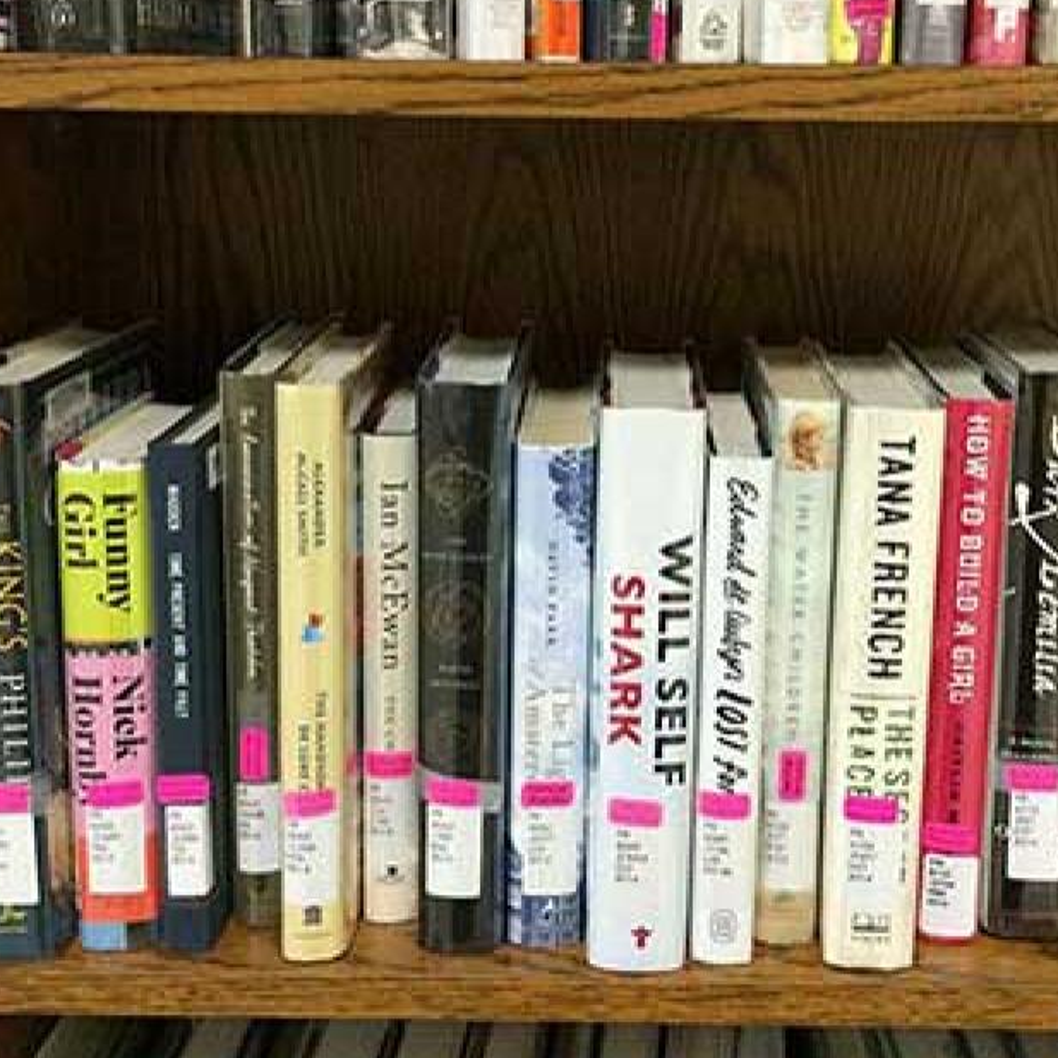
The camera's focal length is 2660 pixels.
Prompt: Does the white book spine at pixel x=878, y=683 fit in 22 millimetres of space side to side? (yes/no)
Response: No

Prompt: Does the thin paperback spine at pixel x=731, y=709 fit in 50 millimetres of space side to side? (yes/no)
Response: Yes

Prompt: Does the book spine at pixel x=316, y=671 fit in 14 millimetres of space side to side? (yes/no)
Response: No

